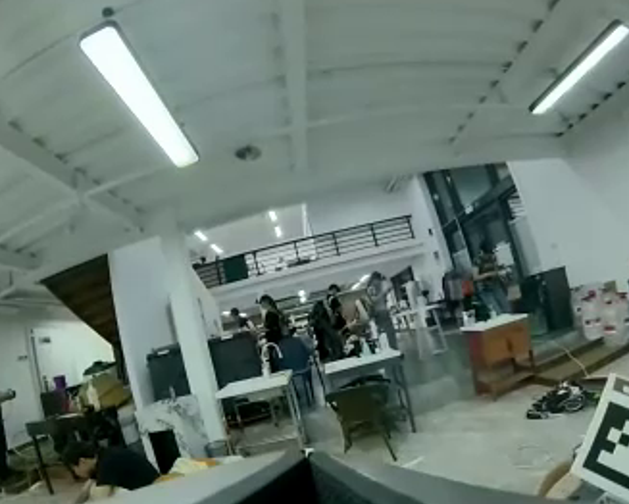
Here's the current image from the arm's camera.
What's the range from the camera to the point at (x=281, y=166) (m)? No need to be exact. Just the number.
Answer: 3.2
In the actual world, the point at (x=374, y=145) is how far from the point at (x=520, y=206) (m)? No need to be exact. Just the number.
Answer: 3.6
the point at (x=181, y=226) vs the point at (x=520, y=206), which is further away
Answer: point at (x=520, y=206)
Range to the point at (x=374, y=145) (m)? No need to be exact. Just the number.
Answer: 3.3
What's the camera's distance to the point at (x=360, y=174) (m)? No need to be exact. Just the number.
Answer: 3.3
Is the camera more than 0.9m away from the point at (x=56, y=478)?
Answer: Yes.
